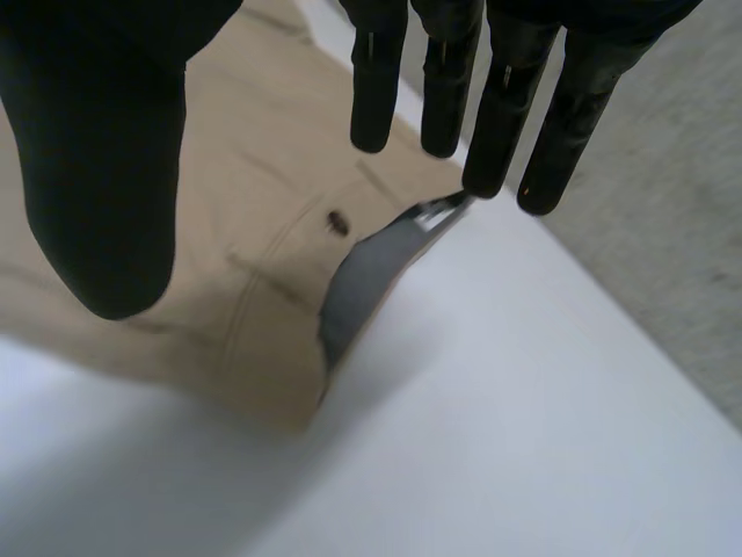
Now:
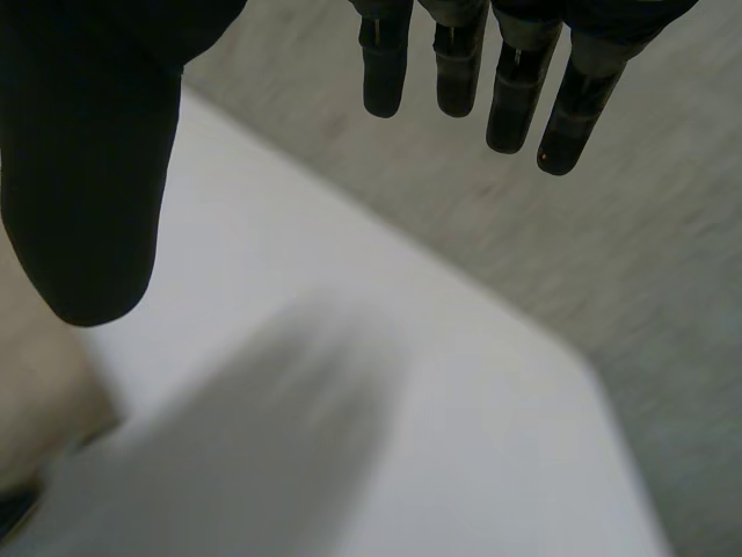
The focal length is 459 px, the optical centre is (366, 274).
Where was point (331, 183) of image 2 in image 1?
[553, 229]
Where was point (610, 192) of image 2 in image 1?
out of view
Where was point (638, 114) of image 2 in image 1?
out of view
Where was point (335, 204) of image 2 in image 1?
[557, 252]
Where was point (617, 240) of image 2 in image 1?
out of view
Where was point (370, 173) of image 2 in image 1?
[597, 229]
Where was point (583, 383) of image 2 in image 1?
out of view
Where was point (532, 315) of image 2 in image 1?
[738, 416]
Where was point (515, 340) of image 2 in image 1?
[713, 438]
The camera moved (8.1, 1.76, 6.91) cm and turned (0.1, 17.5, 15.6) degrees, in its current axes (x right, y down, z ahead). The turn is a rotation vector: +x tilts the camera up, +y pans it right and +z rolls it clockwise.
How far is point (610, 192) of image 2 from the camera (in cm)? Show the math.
In image 1: out of view, so can't triangulate
Depth ≈ 52.9 cm
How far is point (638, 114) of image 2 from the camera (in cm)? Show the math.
In image 1: out of view, so can't triangulate
Depth ≈ 49.6 cm
